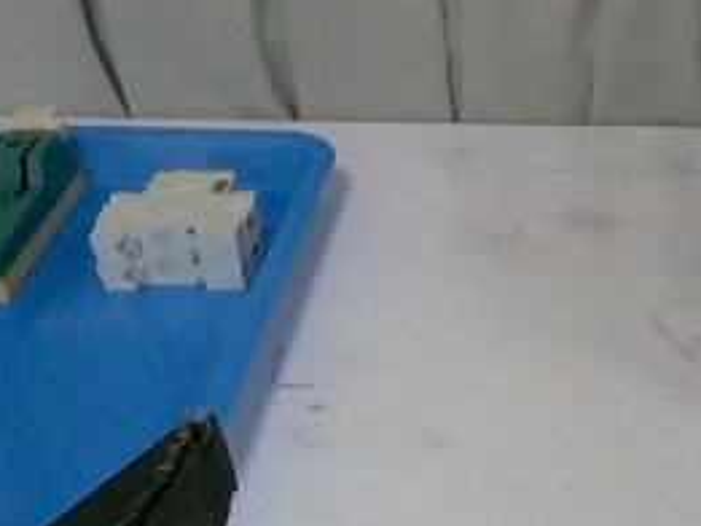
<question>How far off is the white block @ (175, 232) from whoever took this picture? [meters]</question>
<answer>0.59 m</answer>
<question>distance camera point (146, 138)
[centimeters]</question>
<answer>70 cm</answer>
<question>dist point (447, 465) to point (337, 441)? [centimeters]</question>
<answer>5 cm</answer>
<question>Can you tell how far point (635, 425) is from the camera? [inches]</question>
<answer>19 in</answer>
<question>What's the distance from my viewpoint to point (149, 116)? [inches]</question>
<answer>31 in</answer>
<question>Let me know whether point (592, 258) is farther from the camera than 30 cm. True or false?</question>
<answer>true</answer>
